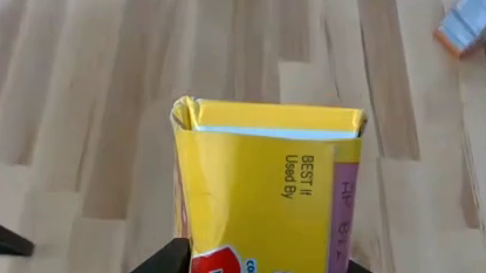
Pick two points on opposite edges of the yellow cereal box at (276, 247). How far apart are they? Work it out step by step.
Physical size ≈ 2.8 cm
Edge pixels: (192, 247), (348, 247)
Apparent size = 348 − 192 = 156 px
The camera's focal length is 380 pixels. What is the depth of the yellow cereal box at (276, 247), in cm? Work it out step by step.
Distance from the camera = focal length × physical size ÷ apparent size = 380 × 2.8 ÷ 156 = 6.8 cm
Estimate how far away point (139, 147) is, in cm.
34.6
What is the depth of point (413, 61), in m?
0.39
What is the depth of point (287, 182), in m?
0.06
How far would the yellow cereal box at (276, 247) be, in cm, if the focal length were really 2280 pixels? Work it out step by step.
Distance from the camera = focal length × physical size ÷ apparent size = 2280 × 2.8 ÷ 156 = 40.9 cm
